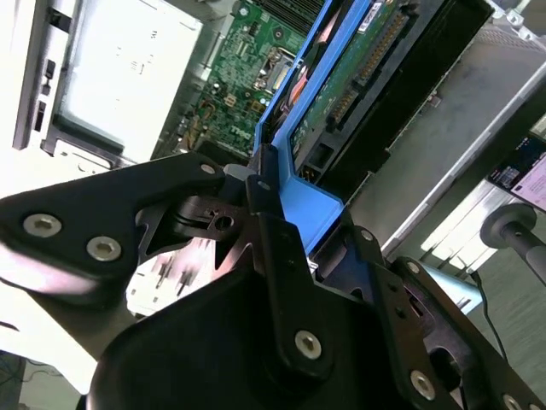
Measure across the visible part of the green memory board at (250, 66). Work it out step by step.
Real size ≈ 15.7 cm
Opposite edges: (215, 142), (273, 18)
Apparent size = √((273 - 215)² + (142 - 18)²) = 137 px
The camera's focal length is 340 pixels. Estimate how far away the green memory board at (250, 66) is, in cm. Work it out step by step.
Distance = focal length × real size / apparent size = 340 × 15.7 / 137 = 39.0 cm
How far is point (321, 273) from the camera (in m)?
0.129
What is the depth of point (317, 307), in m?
0.075
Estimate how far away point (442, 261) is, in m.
0.552
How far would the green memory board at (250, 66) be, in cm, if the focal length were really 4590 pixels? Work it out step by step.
Distance = focal length × real size / apparent size = 4590 × 15.7 / 137 = 526.0 cm
